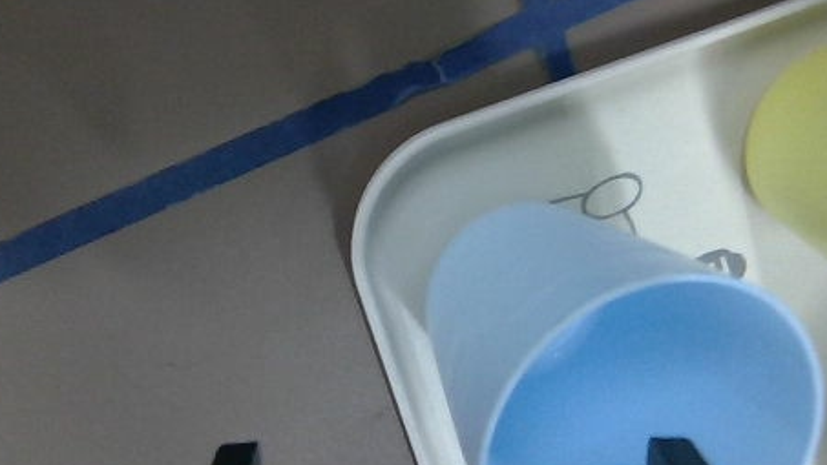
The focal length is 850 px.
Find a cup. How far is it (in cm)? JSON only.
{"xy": [586, 341], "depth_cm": 22.4}
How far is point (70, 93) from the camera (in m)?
0.200
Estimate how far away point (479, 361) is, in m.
0.179
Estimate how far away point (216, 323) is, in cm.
22.3
